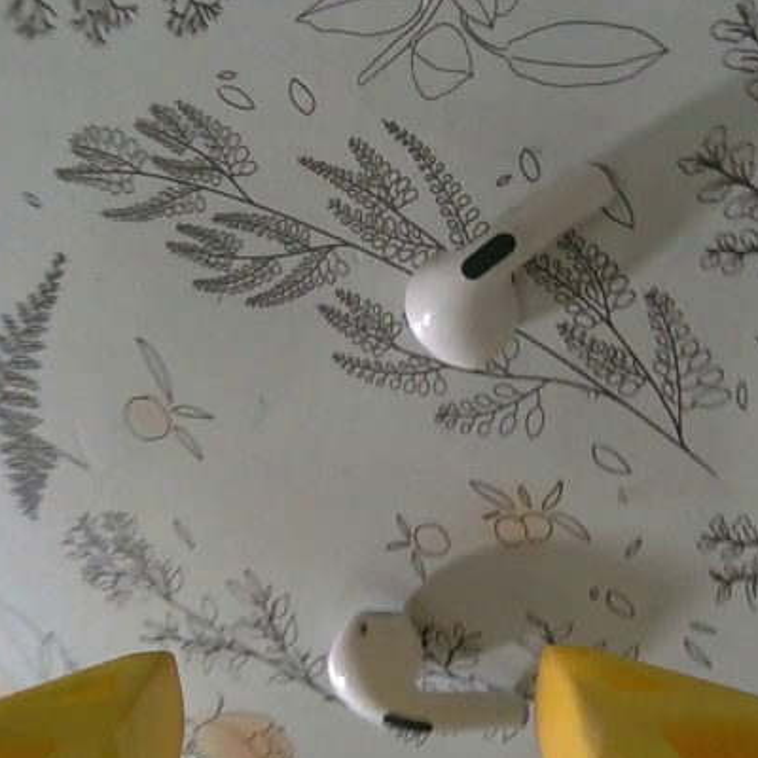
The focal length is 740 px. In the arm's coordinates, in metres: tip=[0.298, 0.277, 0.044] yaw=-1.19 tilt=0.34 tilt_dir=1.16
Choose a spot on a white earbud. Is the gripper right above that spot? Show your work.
White earbud: at (376, 654)
Where the gripper would land: (401, 579)
Offset right in the image ≈ -0.003 m
Offset up in the image ≈ -0.010 m
Image right, in the arm's axes = (cos(yaw), sin(yaw)) = (cos(-1.19), sin(-1.19)) = (0.372, -0.928)
Image up, in the arm's axes = (-sin(yaw), cos(yaw)) = (0.928, 0.372)
Move = offset right · image right + offset up · image up = -0.003 · (0.372, -0.928) + (-0.010) · (0.928, 0.372) = (-0.010, -0.001) m
New position = tip + move = (0.298, 0.277) + (-0.010, -0.001) = (0.288, 0.276) m
Distance to move = √((-0.010)² + (-0.001)²) = 0.010 m
Lined up (within 0.02 m)? 0.010 < 0.02, so yes
